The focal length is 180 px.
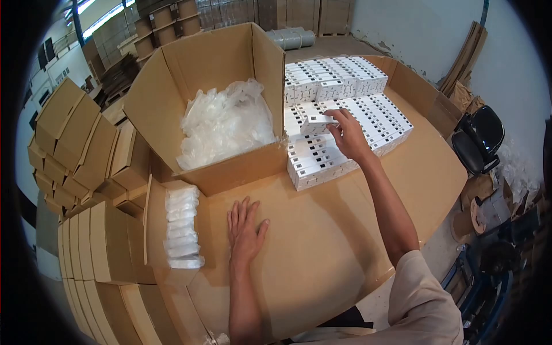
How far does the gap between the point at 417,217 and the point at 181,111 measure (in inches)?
32.88

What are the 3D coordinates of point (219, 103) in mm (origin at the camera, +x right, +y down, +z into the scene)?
(-212, -178, 504)

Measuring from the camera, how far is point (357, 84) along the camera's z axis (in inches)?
23.73

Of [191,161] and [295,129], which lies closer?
[191,161]

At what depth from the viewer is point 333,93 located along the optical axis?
59.1 cm

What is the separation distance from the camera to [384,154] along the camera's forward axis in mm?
578

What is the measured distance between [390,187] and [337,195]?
193mm

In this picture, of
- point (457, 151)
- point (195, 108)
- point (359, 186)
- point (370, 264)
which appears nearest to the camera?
point (370, 264)

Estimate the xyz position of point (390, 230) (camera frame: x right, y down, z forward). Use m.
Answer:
(0.221, 0.150, 0.312)

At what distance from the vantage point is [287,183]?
51.9cm

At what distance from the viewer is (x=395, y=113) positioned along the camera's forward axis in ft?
1.985

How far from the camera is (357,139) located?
0.362 m

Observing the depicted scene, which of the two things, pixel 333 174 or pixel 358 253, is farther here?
pixel 333 174

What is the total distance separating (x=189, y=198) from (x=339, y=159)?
0.409 meters

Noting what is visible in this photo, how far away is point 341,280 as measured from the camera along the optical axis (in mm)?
364

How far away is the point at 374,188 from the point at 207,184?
15.89 inches

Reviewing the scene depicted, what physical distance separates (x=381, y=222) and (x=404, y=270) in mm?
126

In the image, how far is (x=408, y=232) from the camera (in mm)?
287

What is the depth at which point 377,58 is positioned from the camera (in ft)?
2.432

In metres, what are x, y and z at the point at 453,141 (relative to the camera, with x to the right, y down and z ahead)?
(1.585, -0.188, 1.118)

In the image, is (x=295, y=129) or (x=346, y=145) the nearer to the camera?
(x=346, y=145)

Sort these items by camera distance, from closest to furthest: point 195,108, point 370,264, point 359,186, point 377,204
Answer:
point 377,204, point 370,264, point 195,108, point 359,186

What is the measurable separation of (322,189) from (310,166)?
0.097 meters
